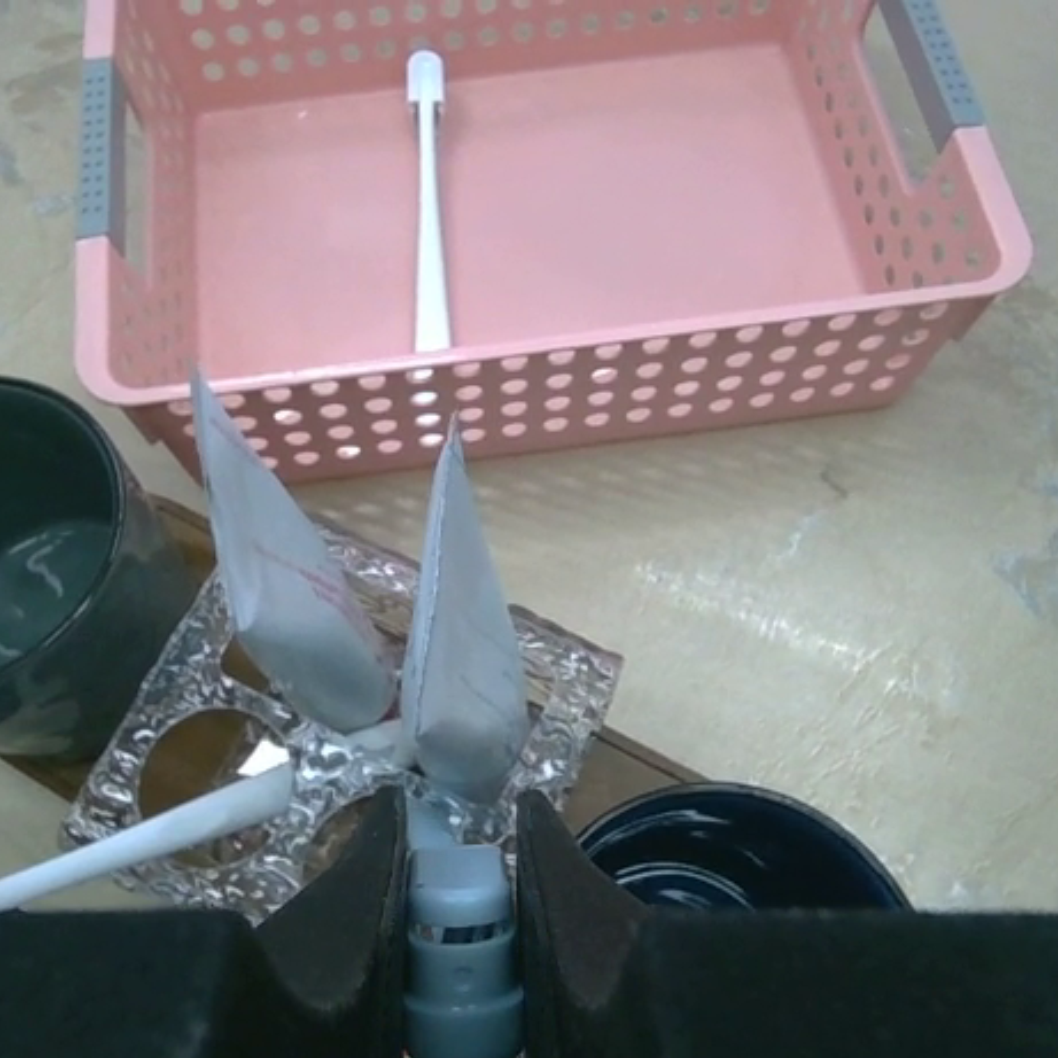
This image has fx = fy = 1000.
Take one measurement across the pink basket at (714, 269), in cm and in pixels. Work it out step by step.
Actual span ≈ 29.7 cm
Edge pixels: (79, 240), (1027, 240)
Span in the image = 1027 - 79 = 948 px
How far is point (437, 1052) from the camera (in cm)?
11.0
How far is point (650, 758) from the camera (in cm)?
30.7
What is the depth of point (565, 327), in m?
0.40
